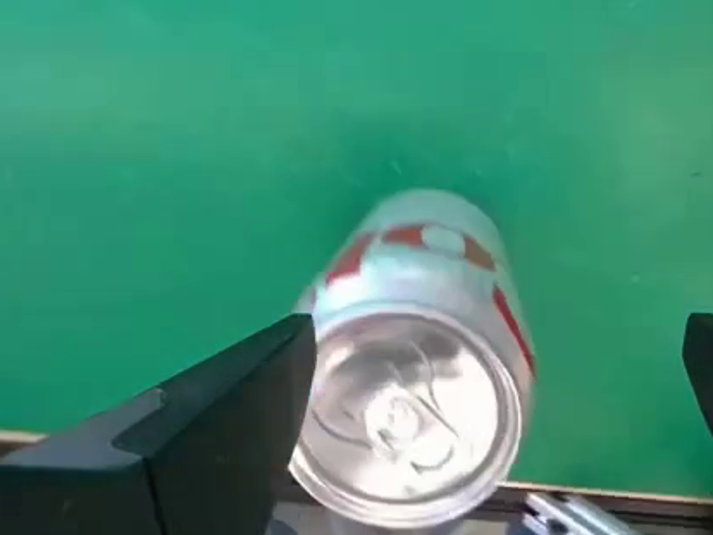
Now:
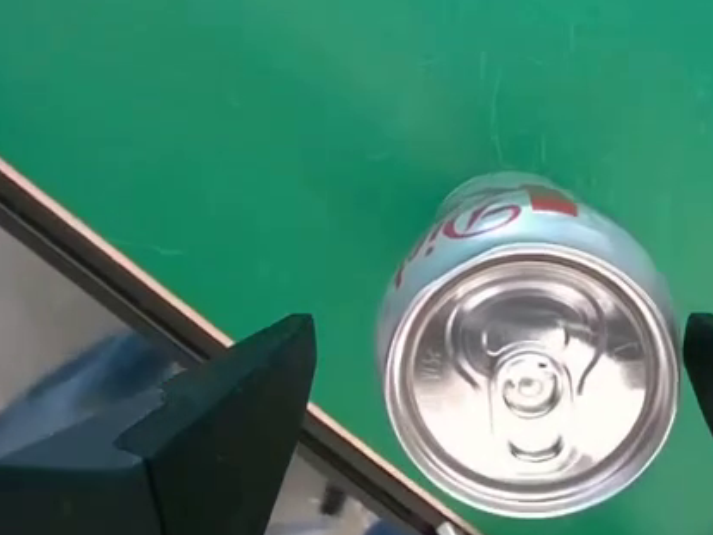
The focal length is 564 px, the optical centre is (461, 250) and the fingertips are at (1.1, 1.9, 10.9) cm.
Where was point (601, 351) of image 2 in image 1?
[433, 376]
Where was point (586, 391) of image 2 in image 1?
[443, 407]
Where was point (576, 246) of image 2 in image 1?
[392, 299]
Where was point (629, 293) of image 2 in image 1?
[446, 322]
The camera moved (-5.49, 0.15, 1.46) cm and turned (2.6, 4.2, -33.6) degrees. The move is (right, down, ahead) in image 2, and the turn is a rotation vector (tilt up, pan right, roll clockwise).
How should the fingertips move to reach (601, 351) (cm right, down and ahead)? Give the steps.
Same point in image 1: (433, 376)
Lens distortion: small
Corrected for the turn = (433, 376) rotated by (-2.6, -4.2, 33.6) degrees = (319, 354)
Parallax in x = 319 - 601 = -282 px
Pixels from centre = 319 - 461 = -142 px
Depth = (focal length * move right - pixels from centre * move ahead) / parallax = (564 * (-5.49) - (-142) * 1.46) / (-282) = (-3096.36 - (-207.32)) / (-282) = -2889.04 / (-282) = 10.2 cm
Right of the camera = (x - centre x) * depth / focal length = (601 - 461) * 10.2 / 564 = 2.5 cm
Down from the camera = (y - centre y) * depth / focal length = (351 - 250) * 10.2 / 564 = 1.8 cm
From the fingertips = (right, down, depth) - fingertips = (2.5, 1.8, 10.2) - (1.1, 1.9, 10.9) = (1.4, -0.1, -0.7) cm
Is that point where the fingertips would close? yes
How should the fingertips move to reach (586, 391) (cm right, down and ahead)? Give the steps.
Same point in image 1: (443, 407)
Lens distortion: small
Corrected for the turn = (443, 407) rotated by (-2.6, -4.2, 33.6) degrees = (310, 386)
Parallax in x = 310 - 586 = -276 px
Pixels from centre = 310 - 461 = -151 px
Depth = (focal length * move right - pixels from centre * move ahead) / parallax = (564 * (-5.49) - (-151) * 1.46) / (-276) = (-3096.36 - (-220.46)) / (-276) = -2875.9 / (-276) = 10.4 cm
Right of the camera = (x - centre x) * depth / focal length = (586 - 461) * 10.4 / 564 = 2.3 cm
Down from the camera = (y - centre y) * depth / focal length = (391 - 250) * 10.4 / 564 = 2.6 cm
From the fingertips = (right, down, depth) - fingertips = (2.3, 2.6, 10.4) - (1.1, 1.9, 10.9) = (1.2, 0.7, -0.5) cm
Is that point where the fingertips would close? yes
